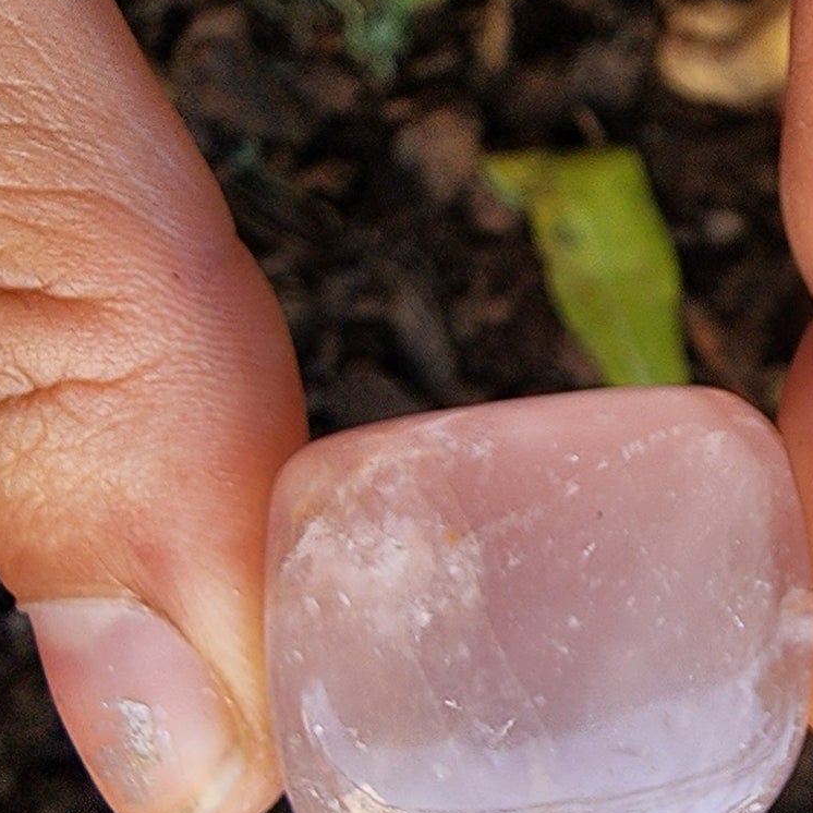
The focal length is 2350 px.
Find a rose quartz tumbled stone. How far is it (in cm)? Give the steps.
Position in the image: (537, 638)
Endpoints: (272, 708), (807, 557)
Apparent size = sqrt((807 - 272)^2 + (708 - 557)^2) = 556 px
Actual size ≈ 3.0 cm
Depth = focal length * actual size / apparent size = 2350 * 3.0 / 556 = 12.7 cm
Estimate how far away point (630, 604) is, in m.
0.127
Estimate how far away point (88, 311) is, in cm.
12.2
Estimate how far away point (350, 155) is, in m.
0.171
